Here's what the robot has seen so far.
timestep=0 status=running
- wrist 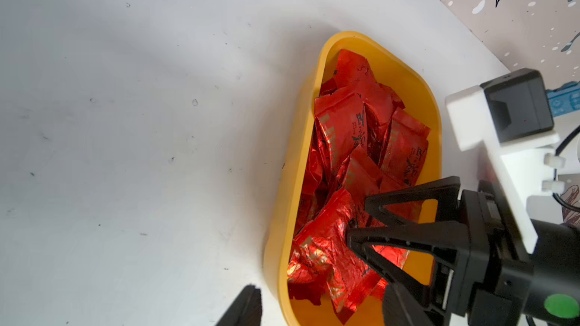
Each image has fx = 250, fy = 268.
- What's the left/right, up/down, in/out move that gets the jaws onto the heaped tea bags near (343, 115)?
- right: 1.4 cm, up: 2.1 cm, forward: 13.1 cm
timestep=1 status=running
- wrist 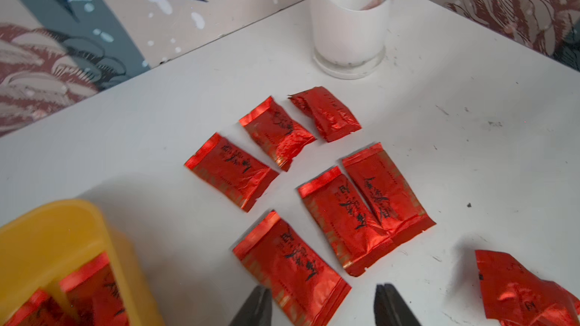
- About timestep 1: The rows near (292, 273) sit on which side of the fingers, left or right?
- left
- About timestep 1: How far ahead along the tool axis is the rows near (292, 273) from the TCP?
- 9.7 cm
